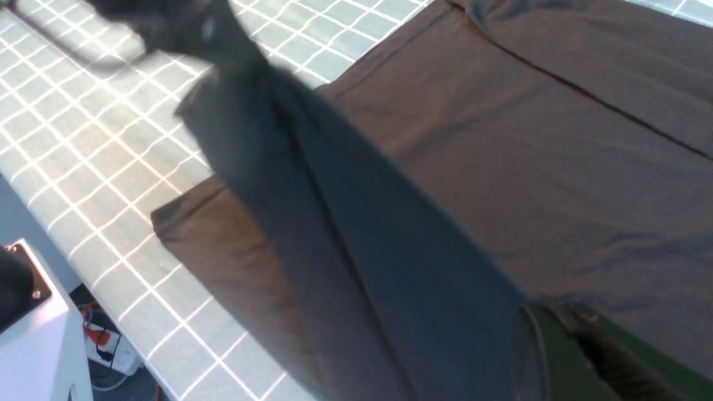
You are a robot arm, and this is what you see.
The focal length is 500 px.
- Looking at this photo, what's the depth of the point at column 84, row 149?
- About 55.5 centimetres.
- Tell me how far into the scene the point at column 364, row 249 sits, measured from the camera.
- Maybe 42.2 centimetres.
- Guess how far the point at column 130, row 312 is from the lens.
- Approximately 43.1 centimetres.
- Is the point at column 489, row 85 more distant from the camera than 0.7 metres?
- no
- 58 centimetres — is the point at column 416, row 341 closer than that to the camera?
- yes
